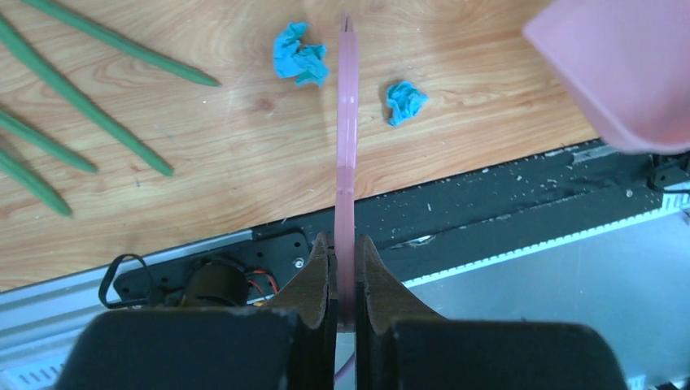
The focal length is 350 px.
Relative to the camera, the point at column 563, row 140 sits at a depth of 380 millimeters.
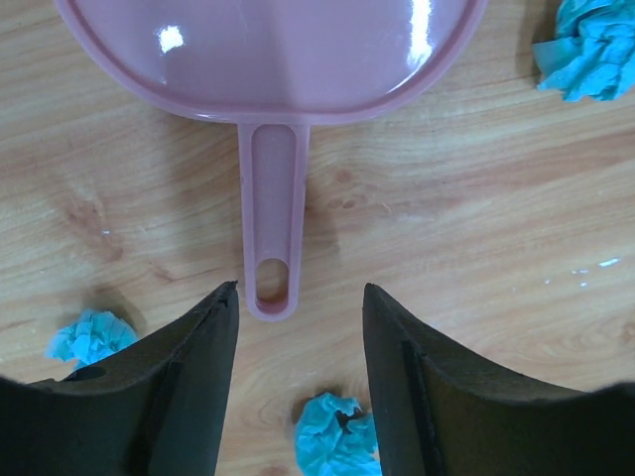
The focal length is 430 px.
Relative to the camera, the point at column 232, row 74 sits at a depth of 130 millimeters.
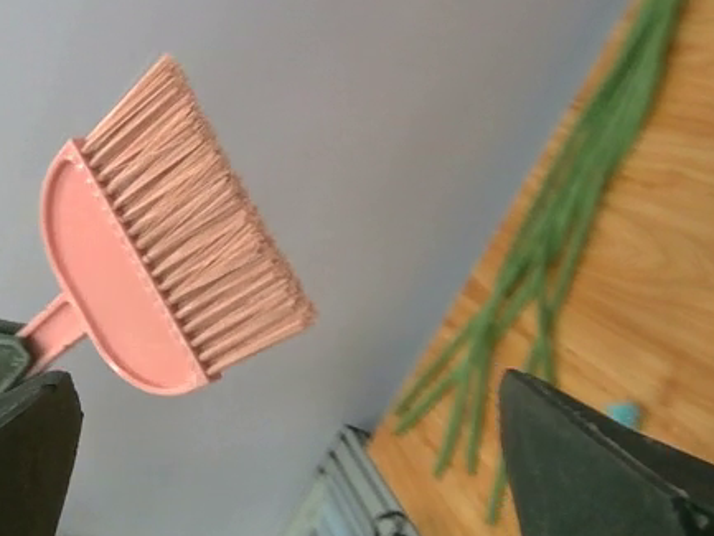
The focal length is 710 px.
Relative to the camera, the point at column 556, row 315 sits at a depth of 749 millimeters.
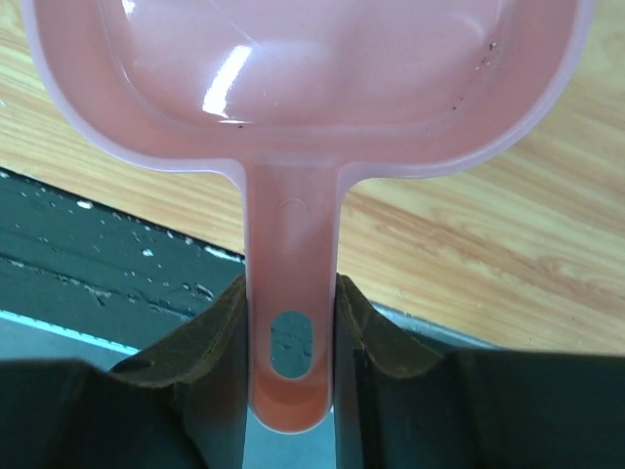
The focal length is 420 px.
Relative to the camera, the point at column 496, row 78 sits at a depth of 121 millimeters.
